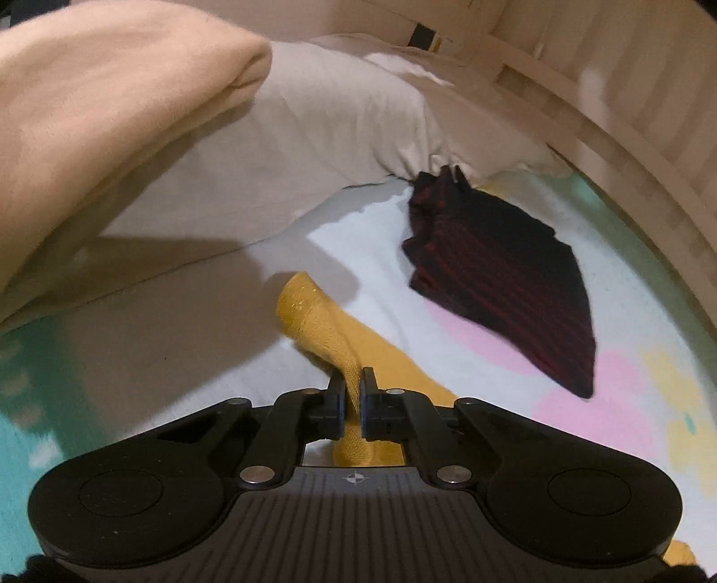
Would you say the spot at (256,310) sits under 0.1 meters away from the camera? no
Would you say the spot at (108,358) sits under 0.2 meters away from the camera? yes
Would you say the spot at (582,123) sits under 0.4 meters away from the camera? no
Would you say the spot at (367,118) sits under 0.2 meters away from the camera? no
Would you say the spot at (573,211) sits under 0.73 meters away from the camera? yes
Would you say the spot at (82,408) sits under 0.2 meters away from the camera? yes
